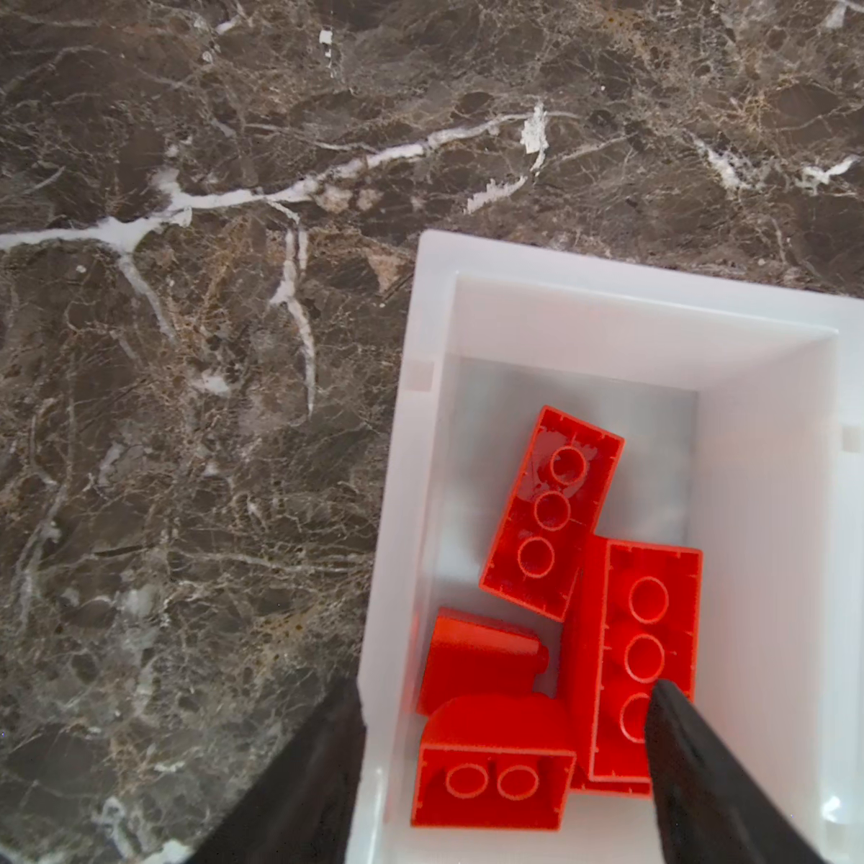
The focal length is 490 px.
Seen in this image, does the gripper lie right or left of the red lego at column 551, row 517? left
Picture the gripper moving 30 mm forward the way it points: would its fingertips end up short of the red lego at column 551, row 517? yes
